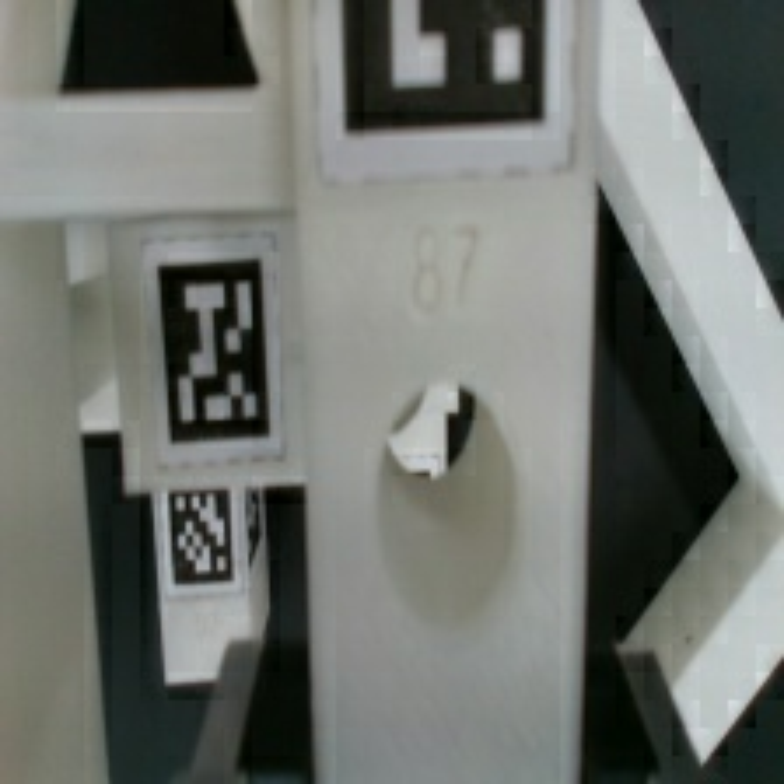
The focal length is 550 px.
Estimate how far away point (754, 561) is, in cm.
19.4
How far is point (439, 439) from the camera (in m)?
0.20
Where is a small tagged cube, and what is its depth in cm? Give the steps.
Position in the image: (215, 337)
Edges: (155, 354), (277, 346)
Size in pixels = √((277 - 155)² + (354 - 346)²) = 122 px
True size ≈ 2.7 cm
Depth = focal length × true size / size in pixels = 550 × 2.7 / 122 = 12.2 cm
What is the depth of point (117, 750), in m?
0.23
